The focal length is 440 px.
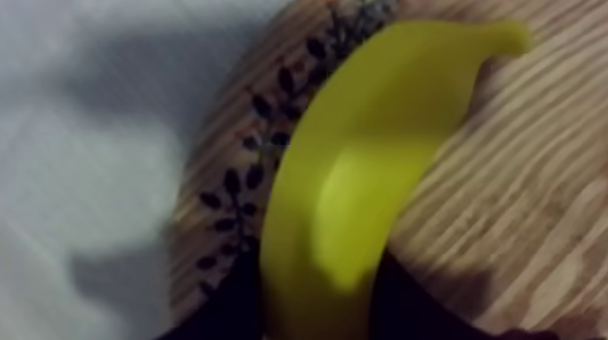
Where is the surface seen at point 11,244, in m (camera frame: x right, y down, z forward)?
(-0.135, 0.034, 0.169)

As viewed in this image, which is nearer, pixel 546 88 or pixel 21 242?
pixel 546 88

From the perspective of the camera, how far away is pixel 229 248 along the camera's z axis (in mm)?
153

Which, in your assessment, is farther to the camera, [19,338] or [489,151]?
[19,338]

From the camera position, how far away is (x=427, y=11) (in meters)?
0.138

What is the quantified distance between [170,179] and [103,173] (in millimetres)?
29

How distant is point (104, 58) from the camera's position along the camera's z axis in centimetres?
15.3

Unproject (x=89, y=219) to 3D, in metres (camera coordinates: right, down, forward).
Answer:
(-0.088, 0.020, 0.164)

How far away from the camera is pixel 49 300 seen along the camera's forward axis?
0.173 m

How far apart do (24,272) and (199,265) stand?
0.094 metres

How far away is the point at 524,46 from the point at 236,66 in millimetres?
101

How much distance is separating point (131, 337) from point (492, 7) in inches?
7.70

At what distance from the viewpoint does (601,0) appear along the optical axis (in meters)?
0.135

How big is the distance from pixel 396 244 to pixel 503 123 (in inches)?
2.39

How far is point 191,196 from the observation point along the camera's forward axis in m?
0.149

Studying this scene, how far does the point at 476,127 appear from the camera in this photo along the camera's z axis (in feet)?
0.496

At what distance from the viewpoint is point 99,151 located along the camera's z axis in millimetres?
159

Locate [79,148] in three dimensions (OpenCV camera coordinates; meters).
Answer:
(-0.089, -0.009, 0.159)

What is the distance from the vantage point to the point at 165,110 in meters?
0.155

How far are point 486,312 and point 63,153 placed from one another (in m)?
0.185

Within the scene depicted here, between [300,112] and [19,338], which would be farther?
[19,338]
